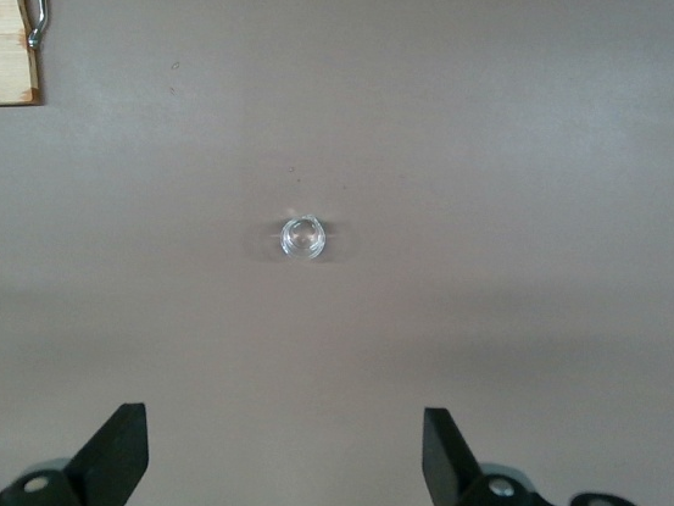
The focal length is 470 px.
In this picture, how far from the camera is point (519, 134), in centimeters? The camera is 56.6 cm from point (519, 134).
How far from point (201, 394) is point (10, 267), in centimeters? Around 28.5 cm, point to point.
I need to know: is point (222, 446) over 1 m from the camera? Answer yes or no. No.
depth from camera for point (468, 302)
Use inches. 23.5 in or so.
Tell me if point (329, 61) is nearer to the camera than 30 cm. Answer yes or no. No.
